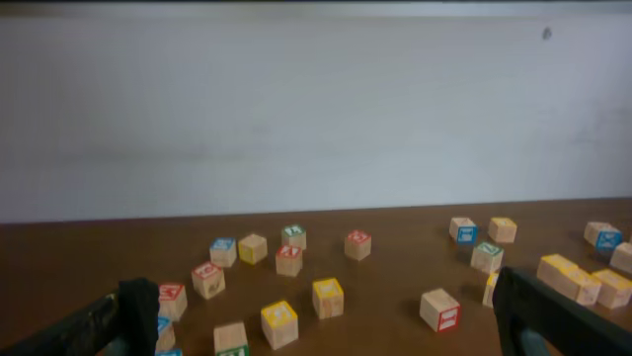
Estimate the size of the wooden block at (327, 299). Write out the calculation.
Real size ≈ 4.1 cm
Edges: (324, 280), (331, 316)
Size in pixels = √((331 - 324)² + (316 - 280)²) = 37 px
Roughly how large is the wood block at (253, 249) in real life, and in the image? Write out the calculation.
Real size ≈ 4.4 cm
Edges: (253, 234), (253, 264)
Size in pixels = 264 - 234 = 30 px
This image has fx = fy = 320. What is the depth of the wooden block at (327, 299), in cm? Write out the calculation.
Depth = focal length · real size / size in pixels = 320 · 4.1 / 37 = 35.5 cm
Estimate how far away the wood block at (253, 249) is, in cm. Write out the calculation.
Depth = focal length · real size / size in pixels = 320 · 4.4 / 30 = 46.9 cm
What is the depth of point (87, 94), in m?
0.55
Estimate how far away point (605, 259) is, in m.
0.48
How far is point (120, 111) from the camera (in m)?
0.56
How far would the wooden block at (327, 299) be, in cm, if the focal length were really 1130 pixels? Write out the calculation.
Depth = focal length · real size / size in pixels = 1130 · 4.1 / 37 = 125.2 cm
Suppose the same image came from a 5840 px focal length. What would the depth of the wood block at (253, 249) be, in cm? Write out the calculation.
Depth = focal length · real size / size in pixels = 5840 · 4.4 / 30 = 856.5 cm
